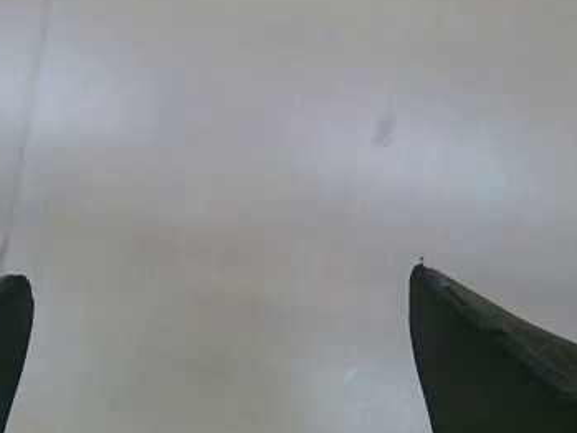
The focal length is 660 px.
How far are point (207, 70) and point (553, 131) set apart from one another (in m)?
0.140

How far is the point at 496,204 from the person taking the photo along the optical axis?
10.57 inches

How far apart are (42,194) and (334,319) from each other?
124 millimetres

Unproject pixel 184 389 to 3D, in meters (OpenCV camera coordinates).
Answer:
(-0.041, 0.068, 0.257)

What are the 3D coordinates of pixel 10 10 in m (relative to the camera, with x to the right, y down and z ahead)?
(-0.105, -0.078, 0.238)

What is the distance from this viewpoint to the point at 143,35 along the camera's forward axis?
0.245 meters

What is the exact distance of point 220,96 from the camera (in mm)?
251

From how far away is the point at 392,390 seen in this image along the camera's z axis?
0.268 m

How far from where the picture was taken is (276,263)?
0.847ft

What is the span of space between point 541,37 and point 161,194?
16.3 cm

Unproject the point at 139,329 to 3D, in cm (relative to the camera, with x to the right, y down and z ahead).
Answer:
(-5.8, 4.4, 25.3)

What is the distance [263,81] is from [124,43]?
0.055 m

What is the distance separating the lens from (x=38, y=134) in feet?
0.795

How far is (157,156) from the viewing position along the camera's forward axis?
249mm

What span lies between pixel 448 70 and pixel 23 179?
171 mm

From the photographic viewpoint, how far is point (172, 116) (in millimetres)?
249

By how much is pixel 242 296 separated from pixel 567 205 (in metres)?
0.137

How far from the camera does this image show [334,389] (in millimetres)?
265
